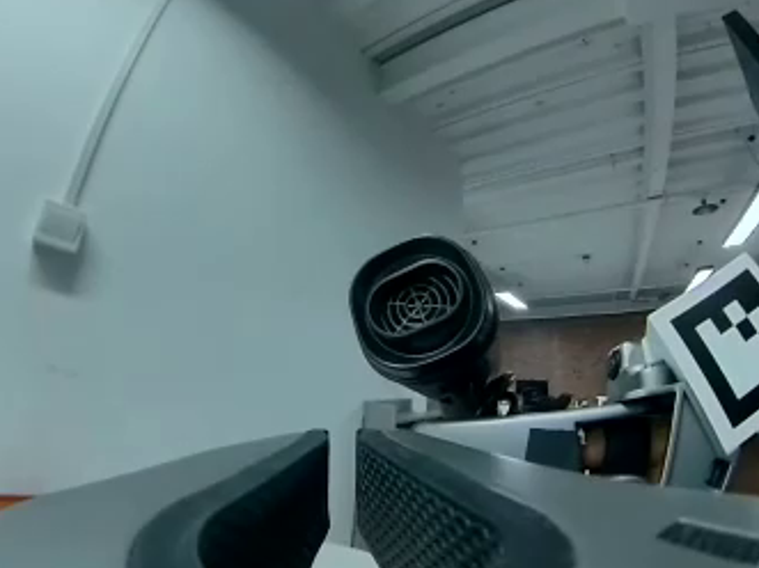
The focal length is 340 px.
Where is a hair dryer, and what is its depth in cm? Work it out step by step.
Position in the image: (418, 310)
Opposite edges: (349, 302), (497, 333)
Size in the image = √((497 - 349)² + (333 - 302)²) = 151 px
True size ≈ 7.4 cm
Depth = focal length × true size / size in the image = 340 × 7.4 / 151 = 16.7 cm
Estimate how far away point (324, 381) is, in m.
1.064
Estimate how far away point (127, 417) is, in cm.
60.9
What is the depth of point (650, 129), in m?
1.574
